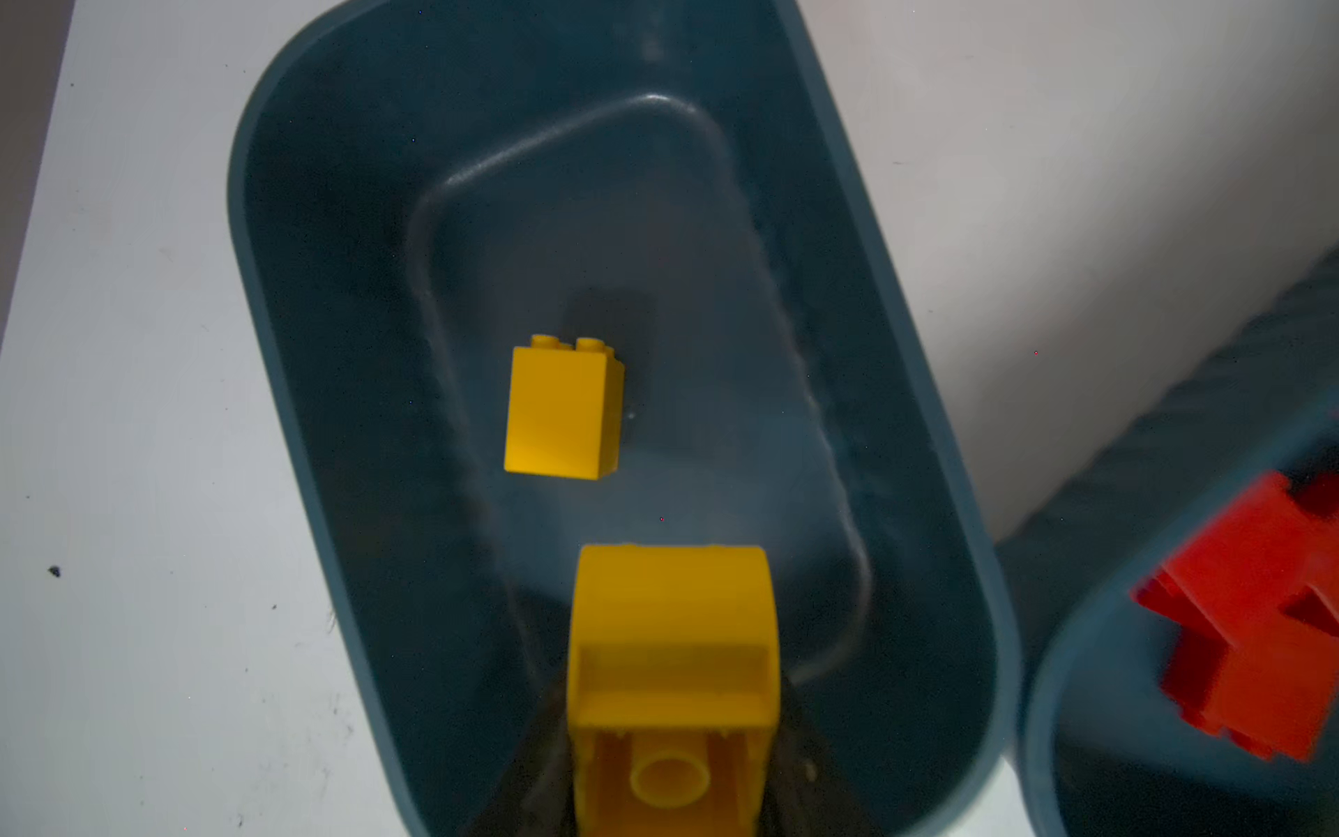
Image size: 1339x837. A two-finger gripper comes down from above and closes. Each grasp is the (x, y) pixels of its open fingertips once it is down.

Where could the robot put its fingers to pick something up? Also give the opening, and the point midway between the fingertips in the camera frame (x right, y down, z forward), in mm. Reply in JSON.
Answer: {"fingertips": [[565, 501], [590, 317]], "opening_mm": 66, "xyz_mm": [-34, 0, 179]}

